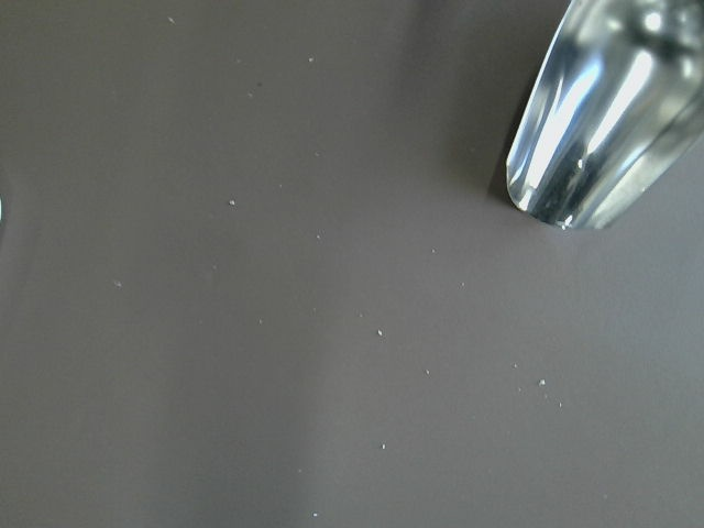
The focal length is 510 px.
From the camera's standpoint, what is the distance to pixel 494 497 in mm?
314

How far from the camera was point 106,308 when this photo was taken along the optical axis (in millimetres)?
307

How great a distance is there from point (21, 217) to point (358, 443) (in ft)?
0.805

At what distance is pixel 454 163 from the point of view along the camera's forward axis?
299 mm

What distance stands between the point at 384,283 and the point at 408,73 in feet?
0.406

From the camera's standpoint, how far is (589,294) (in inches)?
11.97

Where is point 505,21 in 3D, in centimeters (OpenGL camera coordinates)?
(8.8, 13.8, -29.1)

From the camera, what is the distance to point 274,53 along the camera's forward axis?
29.5 cm

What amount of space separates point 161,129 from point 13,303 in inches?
5.50

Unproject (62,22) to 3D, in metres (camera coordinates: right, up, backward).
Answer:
(-0.169, 0.140, -0.294)

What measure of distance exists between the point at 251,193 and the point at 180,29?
102 mm

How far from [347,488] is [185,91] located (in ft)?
0.849

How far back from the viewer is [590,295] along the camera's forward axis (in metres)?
0.304

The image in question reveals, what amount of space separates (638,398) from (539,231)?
120mm

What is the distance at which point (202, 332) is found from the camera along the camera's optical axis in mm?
308

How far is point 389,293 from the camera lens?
1.001 ft

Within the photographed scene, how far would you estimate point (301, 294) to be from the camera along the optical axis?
0.306 metres

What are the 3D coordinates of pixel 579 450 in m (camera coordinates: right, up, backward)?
(0.139, -0.116, -0.311)
